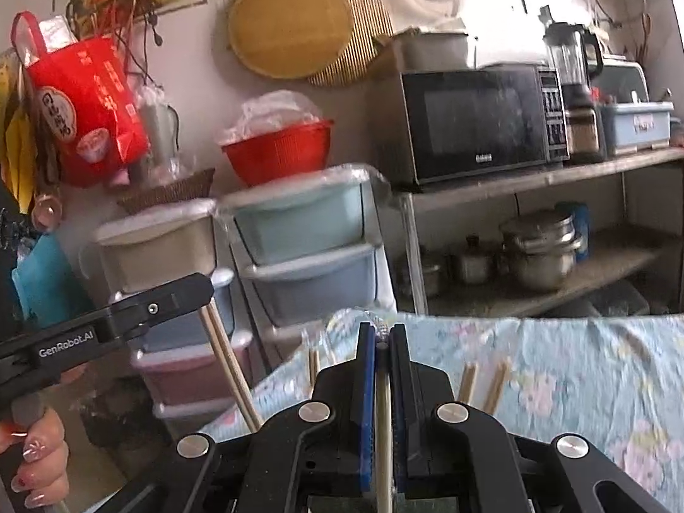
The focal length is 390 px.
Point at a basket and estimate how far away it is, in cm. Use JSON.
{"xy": [298, 149], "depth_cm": 82.8}
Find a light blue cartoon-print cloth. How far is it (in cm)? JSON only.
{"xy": [652, 391], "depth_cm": 38.8}
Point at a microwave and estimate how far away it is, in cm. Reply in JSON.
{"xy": [438, 126], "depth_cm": 85.1}
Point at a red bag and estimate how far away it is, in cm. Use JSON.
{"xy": [84, 100], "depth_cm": 71.3}
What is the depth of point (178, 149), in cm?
102.4
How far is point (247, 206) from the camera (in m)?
0.782
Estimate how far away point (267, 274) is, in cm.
82.9
